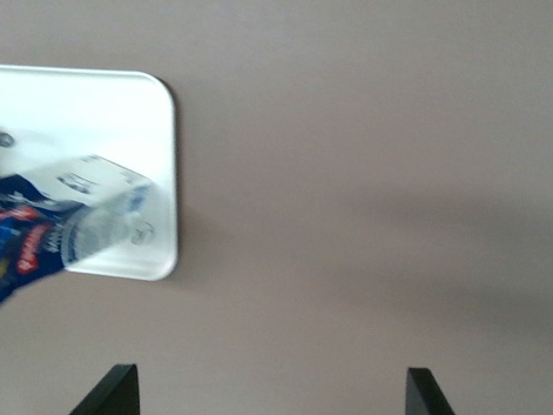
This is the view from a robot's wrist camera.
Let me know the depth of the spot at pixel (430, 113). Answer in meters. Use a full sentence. In camera coordinates, the spot at pixel (430, 113) has a depth of 0.414 m.
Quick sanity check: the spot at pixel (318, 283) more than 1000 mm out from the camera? No.
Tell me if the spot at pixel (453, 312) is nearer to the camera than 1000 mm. Yes.
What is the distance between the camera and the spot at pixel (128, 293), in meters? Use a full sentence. The camera is separated from the spot at pixel (128, 293) by 0.533 m.
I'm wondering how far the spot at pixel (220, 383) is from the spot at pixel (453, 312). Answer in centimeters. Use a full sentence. In the real scene, the spot at pixel (453, 312) and the spot at pixel (220, 383) are separated by 28.1 cm, point to point.
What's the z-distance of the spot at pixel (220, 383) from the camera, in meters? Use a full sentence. Seen from the camera, the spot at pixel (220, 383) lies at a depth of 0.538 m.
